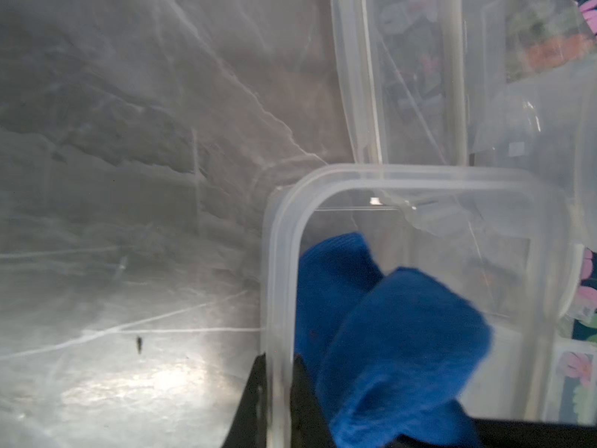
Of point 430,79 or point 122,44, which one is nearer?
point 122,44

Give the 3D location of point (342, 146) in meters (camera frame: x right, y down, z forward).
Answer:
(0.028, -0.048, 0.168)

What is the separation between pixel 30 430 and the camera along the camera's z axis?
0.097 m

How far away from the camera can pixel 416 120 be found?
202 mm

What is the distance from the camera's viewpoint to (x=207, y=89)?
0.404 feet

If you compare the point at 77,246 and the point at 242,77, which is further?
the point at 242,77

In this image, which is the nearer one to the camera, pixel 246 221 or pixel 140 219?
pixel 140 219

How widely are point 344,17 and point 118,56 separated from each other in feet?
0.434

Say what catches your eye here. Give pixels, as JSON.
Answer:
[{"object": "small lunch box", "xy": [421, 180]}]

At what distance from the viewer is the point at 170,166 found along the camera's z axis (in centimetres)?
11.7

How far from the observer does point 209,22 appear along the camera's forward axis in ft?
0.398

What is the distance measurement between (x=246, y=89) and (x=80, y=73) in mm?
72

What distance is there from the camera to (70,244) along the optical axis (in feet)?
0.328

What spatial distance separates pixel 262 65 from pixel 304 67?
0.089 ft

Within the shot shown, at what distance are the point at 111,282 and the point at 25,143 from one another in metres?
0.061

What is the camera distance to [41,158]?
0.094 metres

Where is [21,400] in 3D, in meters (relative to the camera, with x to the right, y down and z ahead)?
(-0.115, 0.068, 0.095)

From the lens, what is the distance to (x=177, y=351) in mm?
125
